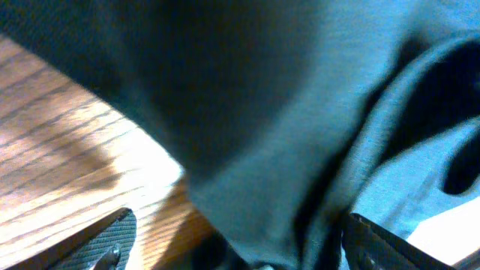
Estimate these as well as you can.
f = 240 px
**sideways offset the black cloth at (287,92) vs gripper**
right 18 mm

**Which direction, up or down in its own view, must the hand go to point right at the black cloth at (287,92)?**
up

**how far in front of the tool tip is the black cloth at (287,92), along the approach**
15 mm

